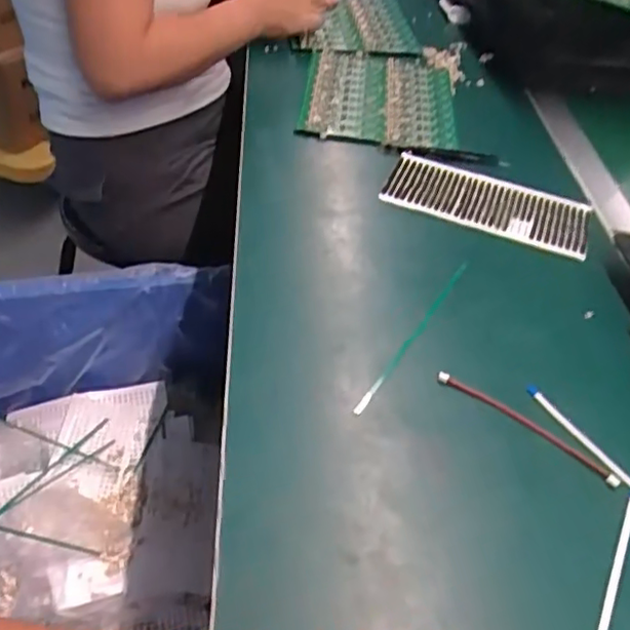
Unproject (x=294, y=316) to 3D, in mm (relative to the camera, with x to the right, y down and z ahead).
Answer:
(-16, 1, 501)

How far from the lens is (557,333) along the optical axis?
501mm

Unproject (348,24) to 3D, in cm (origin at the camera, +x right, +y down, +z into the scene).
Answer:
(4.4, -38.6, 85.4)

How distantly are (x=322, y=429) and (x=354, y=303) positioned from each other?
128mm

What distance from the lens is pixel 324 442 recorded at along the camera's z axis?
417mm

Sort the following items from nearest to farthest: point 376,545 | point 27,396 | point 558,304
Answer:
1. point 376,545
2. point 558,304
3. point 27,396

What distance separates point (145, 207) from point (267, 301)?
396 mm

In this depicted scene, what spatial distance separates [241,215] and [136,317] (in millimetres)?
203

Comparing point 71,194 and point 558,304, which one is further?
point 71,194

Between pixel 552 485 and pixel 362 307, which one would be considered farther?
pixel 362 307

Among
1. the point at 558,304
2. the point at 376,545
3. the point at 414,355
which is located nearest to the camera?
the point at 376,545

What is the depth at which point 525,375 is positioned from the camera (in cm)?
47.0

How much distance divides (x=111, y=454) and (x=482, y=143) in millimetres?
533

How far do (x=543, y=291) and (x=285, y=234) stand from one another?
225 mm

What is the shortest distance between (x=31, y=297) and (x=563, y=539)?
554mm

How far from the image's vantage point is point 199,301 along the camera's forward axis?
72.2cm

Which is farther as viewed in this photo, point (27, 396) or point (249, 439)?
point (27, 396)

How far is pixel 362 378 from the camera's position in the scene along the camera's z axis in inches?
18.01

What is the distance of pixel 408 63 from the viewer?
31.47 inches

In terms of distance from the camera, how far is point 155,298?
70.8cm

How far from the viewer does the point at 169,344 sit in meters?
0.753

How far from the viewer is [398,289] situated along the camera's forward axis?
0.527m

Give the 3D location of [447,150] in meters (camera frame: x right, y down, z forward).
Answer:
(0.138, -0.171, 0.667)
